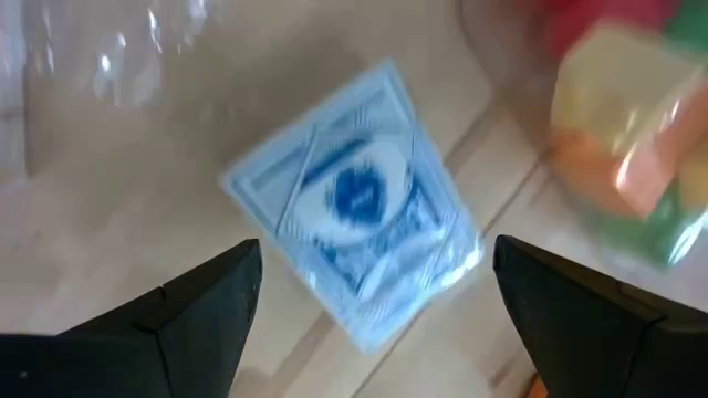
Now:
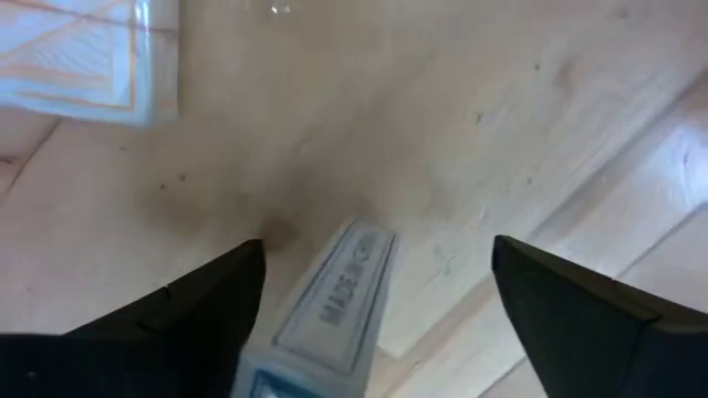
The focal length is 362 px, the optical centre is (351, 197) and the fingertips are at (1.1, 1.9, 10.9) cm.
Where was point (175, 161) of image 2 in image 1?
[27, 222]
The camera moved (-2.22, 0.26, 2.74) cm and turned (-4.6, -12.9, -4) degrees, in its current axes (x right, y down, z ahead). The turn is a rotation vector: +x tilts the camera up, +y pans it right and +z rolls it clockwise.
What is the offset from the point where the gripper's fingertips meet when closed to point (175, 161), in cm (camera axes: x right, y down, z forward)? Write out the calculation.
Same point in image 1: (27, 222)
Lens distortion: small, but the parallax is too slight for a reliable depth
Depth ≈ 11.0 cm
Right of the camera = (x - centre x) × depth / focal length = (175 - 351) × 11.0 / 362 = -5.3 cm
Down from the camera = (y - centre y) × depth / focal length = (161 - 197) × 11.0 / 362 = -1.1 cm
Offset = (right, down, depth) - fingertips = (-5.3, -1.1, 11.0) - (1.1, 1.9, 10.9) = (-6.4, -3.0, 0.1) cm
Between the fingers? no
